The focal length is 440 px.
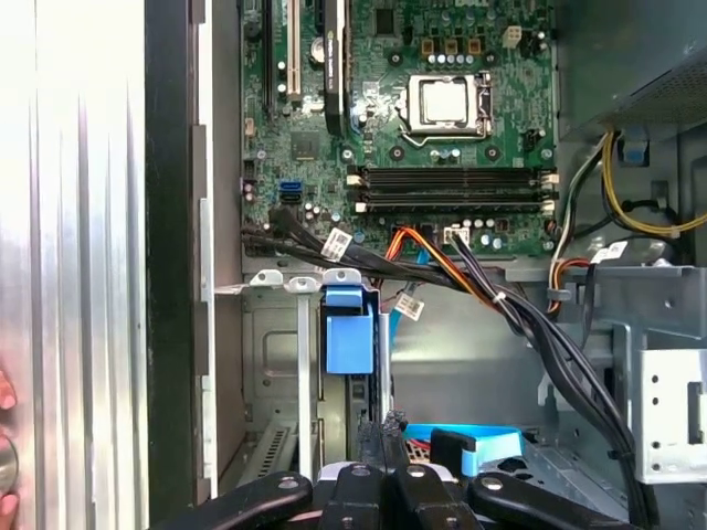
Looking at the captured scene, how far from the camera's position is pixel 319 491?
0.113 meters

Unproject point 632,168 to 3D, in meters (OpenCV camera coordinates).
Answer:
(0.230, -0.084, 0.356)

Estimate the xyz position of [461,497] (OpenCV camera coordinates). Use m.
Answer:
(0.024, 0.052, 0.098)

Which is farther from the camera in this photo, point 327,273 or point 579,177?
point 579,177

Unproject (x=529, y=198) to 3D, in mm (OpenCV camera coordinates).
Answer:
(135, -55, 335)

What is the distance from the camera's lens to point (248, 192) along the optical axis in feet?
1.093

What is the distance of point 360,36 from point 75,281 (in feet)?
0.989

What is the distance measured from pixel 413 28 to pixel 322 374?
0.285m

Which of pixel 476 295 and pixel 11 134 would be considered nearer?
pixel 476 295

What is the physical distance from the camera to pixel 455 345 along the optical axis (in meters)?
0.360

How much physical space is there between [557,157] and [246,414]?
1.071 feet

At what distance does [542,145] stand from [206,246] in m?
0.280

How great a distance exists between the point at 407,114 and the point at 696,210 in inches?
9.48

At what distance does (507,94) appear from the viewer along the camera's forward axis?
0.344m

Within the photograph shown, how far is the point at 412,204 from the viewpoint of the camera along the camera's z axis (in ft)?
1.016

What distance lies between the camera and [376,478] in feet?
0.369

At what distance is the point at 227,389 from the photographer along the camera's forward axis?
29.5 centimetres

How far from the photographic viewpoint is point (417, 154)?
1.124 ft

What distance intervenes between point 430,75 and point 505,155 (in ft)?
0.282

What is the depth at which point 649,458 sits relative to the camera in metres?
0.197

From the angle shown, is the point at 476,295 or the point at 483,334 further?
the point at 483,334

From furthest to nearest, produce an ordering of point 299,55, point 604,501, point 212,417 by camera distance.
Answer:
point 299,55
point 604,501
point 212,417

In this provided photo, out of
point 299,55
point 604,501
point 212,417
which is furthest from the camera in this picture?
point 299,55
